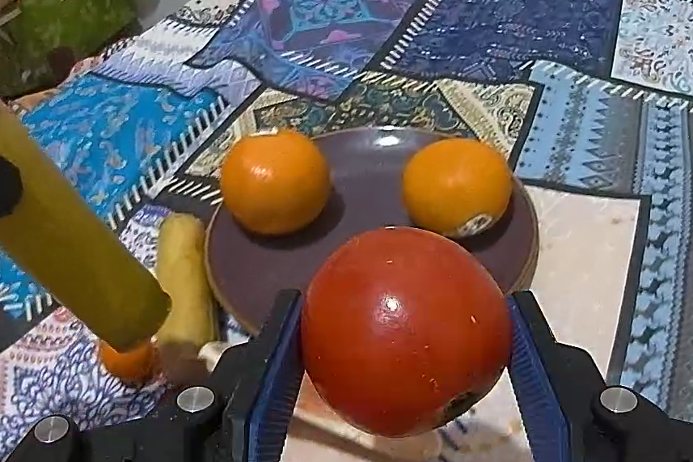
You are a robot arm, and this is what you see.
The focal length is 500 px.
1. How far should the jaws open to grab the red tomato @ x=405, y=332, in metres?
0.04 metres
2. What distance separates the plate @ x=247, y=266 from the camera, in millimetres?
About 280 millimetres from the camera.
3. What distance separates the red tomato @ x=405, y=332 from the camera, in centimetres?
Roughly 9 centimetres from the viewpoint.
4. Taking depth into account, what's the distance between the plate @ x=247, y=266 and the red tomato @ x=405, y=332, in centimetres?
Looks like 21 centimetres.
